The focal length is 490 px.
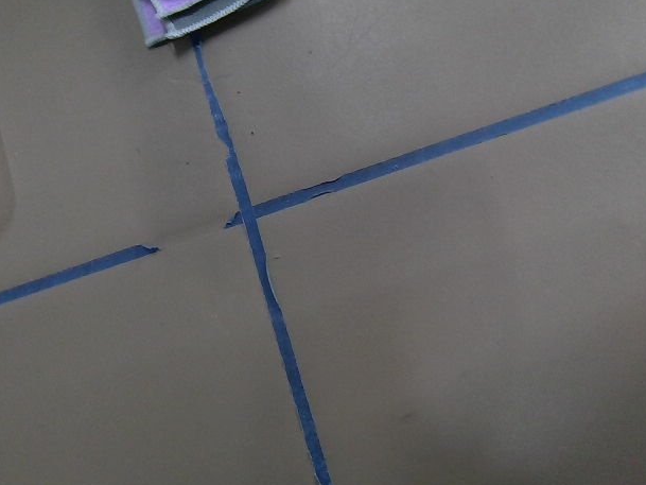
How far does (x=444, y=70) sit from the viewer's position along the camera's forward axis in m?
0.35

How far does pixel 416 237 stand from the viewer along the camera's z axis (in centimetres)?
34.6

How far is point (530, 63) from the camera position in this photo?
1.128 feet

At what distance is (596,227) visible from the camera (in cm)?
33.1

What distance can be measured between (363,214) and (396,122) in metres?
0.07

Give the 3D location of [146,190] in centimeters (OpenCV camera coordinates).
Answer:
(-13.5, -4.0, 37.5)

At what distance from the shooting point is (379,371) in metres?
0.34

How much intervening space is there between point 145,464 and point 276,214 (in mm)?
208

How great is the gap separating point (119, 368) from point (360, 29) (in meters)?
0.31

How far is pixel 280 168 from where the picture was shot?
0.36 metres

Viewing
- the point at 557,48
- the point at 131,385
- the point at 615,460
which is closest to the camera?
the point at 615,460

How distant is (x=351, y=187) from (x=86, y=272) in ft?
0.70

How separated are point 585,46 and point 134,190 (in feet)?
1.12

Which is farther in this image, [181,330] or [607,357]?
[181,330]

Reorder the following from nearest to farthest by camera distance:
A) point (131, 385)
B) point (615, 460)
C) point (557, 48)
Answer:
point (615, 460) < point (557, 48) < point (131, 385)

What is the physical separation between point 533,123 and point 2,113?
41.0 centimetres

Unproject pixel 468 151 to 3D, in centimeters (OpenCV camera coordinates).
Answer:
(10.2, -6.4, 34.5)

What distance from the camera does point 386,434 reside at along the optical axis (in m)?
0.34

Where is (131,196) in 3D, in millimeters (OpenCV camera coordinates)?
(-147, -35, 376)

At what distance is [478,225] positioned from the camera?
34.1 cm

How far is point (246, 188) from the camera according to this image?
364 millimetres

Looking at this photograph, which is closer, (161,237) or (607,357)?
(607,357)

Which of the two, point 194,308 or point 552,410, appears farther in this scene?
point 194,308
